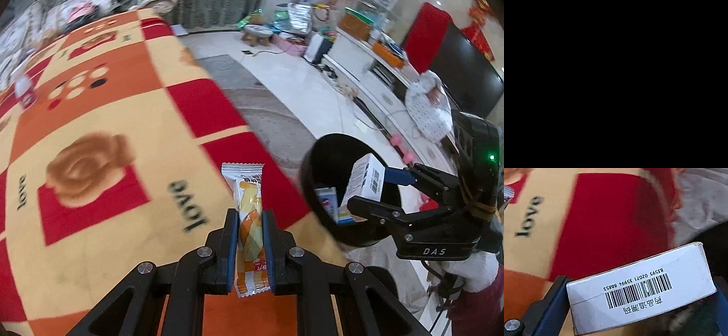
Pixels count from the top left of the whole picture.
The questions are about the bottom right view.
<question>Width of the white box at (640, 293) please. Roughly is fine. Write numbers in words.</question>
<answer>Three centimetres</answer>
